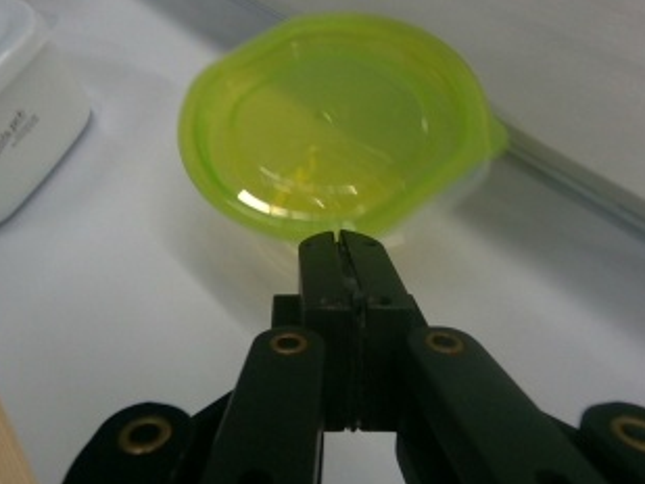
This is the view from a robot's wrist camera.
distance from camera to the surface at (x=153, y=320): 19.5 cm
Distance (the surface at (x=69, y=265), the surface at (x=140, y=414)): 18.3 cm
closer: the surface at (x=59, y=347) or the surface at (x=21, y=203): the surface at (x=59, y=347)
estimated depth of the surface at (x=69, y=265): 21.3 cm
